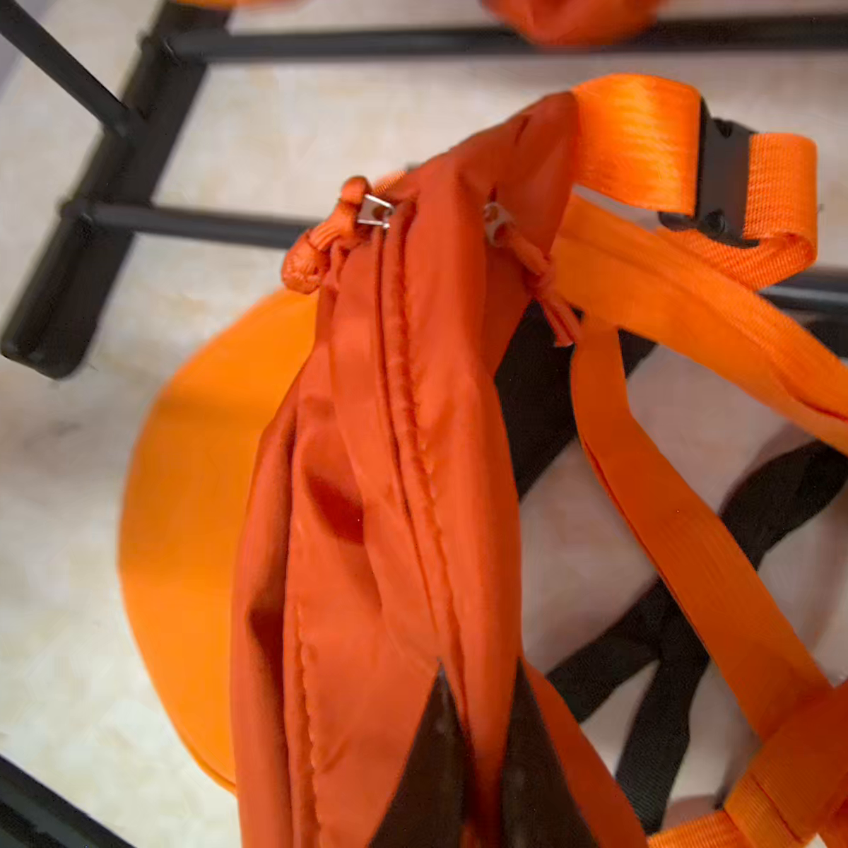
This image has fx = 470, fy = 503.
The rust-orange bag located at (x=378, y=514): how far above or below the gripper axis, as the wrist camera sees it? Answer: 2.7 cm up
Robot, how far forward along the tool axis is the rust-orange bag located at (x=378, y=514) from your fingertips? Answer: 1.5 cm
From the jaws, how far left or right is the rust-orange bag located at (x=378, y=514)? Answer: 2.2 cm to the left
